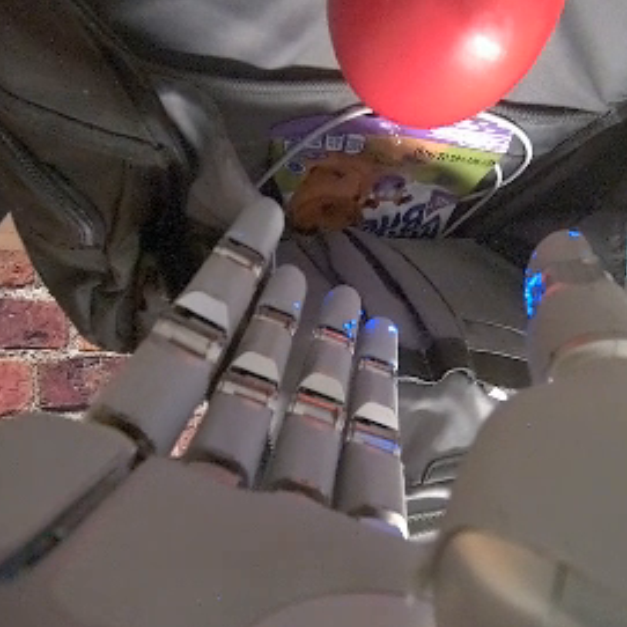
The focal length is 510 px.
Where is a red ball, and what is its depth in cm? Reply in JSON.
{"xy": [443, 5], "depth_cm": 16.1}
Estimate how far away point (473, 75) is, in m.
0.18
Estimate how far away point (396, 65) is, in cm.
17.7
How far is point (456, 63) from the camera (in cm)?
17.3
